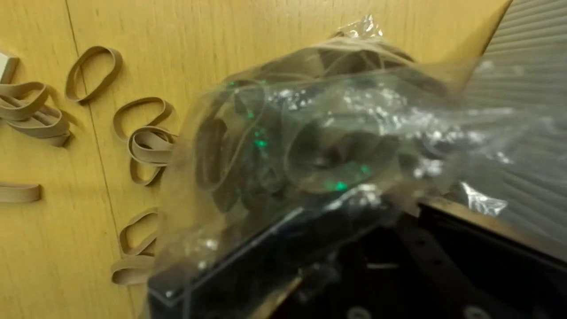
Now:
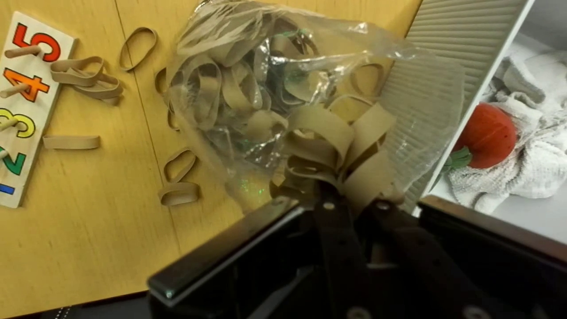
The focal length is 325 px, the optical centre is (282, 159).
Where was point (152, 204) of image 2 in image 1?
[106, 279]
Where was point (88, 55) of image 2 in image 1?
[28, 79]
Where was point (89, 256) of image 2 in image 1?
out of view
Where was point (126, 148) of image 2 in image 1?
[76, 204]
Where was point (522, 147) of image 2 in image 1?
out of view
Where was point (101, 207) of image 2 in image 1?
[40, 277]
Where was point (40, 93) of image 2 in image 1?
out of view
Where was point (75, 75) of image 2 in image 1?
[2, 106]
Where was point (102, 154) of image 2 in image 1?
[44, 209]
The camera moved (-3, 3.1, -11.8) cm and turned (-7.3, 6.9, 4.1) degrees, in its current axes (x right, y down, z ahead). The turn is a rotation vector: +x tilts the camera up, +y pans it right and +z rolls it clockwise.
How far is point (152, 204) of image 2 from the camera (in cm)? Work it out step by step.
Same point in image 1: (106, 279)
Lens distortion: small
Corrected for the turn = (106, 279) rotated by (7.3, -6.9, -4.1) degrees = (69, 255)
Parallax in x = 69 − 152 = -83 px
Pixels from centre = 69 − 282 = -213 px
Depth = (focal length × move right − pixels from centre × move ahead) / parallax = (325 × (-3) − (-213) × (-11.8)) / (-83) = (-975 − 2513.4) / (-83) = -3488.4 / (-83) = 42.0 cm
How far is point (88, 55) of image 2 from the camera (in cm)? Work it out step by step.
Same point in image 1: (28, 79)
Lens distortion: small
Corrected for the turn = (28, 79) rotated by (7.3, -6.9, -4.1) degrees = (-62, 44)
Parallax in x = -62 − 88 = -150 px
Pixels from centre = -62 − 282 = -344 px
Depth = (focal length × move right − pixels from centre × move ahead) / parallax = (325 × (-3) − (-344) × (-11.8)) / (-150) = (-975 − 4059.2) / (-150) = -5034.2 / (-150) = 33.6 cm
